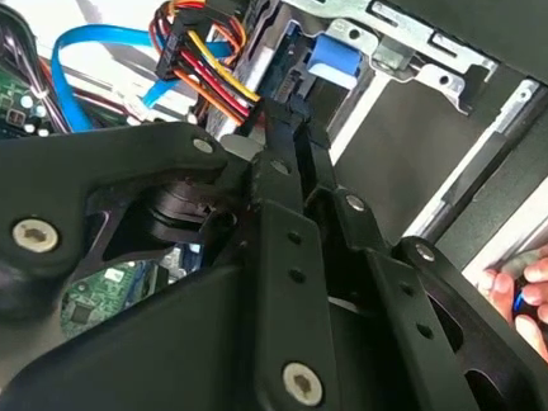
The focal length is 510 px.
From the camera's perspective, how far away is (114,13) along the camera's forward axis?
0.299 metres

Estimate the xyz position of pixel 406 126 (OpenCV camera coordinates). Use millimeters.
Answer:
(69, -41, 262)

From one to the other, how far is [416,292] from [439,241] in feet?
0.333

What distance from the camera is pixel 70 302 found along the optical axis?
41.3cm

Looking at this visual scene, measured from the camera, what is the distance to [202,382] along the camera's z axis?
0.067m

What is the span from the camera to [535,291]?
0.409 metres

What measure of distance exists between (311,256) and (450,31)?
9.4cm

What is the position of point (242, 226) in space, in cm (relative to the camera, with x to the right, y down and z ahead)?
(-0.6, 0.4, 9.7)

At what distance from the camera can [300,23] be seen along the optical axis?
16.5 centimetres

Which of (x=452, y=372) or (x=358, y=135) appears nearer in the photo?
(x=452, y=372)

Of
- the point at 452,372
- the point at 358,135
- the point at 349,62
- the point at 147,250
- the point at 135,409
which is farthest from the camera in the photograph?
the point at 358,135

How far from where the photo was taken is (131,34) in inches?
7.72

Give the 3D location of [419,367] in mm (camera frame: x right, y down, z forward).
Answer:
(21, 24, 77)

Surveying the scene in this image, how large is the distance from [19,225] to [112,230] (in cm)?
2.9

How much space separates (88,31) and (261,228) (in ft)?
0.457

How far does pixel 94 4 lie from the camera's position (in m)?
0.295

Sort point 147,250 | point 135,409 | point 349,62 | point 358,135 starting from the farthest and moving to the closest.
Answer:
point 358,135, point 349,62, point 147,250, point 135,409

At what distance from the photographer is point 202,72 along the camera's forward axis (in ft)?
0.511

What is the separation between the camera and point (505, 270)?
437 mm

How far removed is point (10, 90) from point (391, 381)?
0.308 meters

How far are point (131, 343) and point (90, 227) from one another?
0.034m

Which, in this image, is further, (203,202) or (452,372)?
(203,202)

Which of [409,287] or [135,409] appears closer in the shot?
[135,409]
